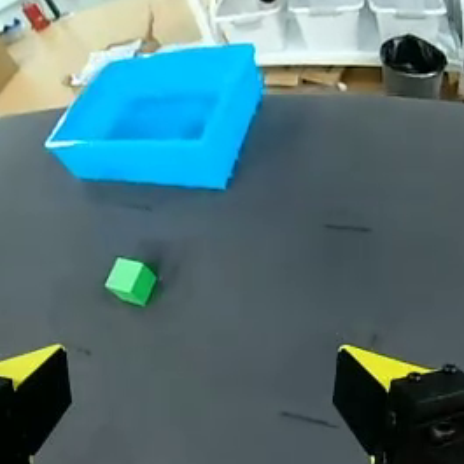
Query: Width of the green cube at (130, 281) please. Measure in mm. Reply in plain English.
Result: In reality, the green cube at (130, 281) is 42 millimeters wide.
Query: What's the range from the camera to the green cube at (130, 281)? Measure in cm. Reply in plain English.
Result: The camera sees the green cube at (130, 281) at a depth of 30.7 centimeters.
